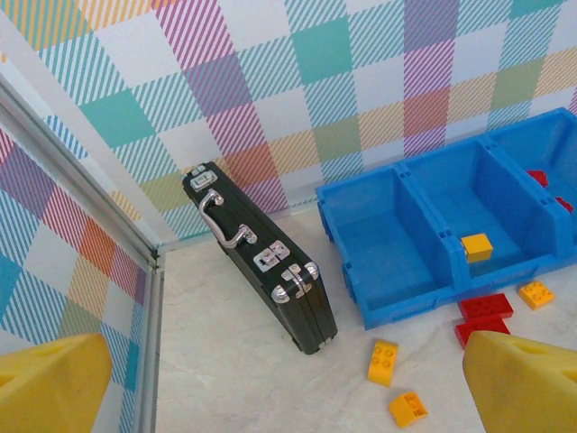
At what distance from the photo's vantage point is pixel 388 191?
2.147 ft

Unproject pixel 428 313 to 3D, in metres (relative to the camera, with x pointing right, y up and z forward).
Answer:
(0.229, -0.151, 0.556)

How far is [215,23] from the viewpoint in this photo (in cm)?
50.1

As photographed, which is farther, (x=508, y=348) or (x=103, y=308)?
(x=103, y=308)

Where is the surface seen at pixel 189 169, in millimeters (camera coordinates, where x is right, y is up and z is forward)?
(-179, 93, 676)

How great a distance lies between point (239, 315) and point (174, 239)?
0.272 metres

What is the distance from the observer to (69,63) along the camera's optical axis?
0.502 meters

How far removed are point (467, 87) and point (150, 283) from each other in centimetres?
75.3

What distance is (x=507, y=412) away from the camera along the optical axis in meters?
0.077

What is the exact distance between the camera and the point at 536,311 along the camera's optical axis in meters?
0.520

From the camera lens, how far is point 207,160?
0.668m

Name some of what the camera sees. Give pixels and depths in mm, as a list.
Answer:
- black latched case [262,262]: 425 mm

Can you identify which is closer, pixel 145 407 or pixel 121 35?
pixel 121 35

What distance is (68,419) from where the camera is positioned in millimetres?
77

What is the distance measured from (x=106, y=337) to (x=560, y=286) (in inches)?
28.98

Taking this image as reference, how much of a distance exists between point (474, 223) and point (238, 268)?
0.440 meters

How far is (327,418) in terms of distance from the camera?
0.497m

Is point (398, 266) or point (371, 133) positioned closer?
point (398, 266)
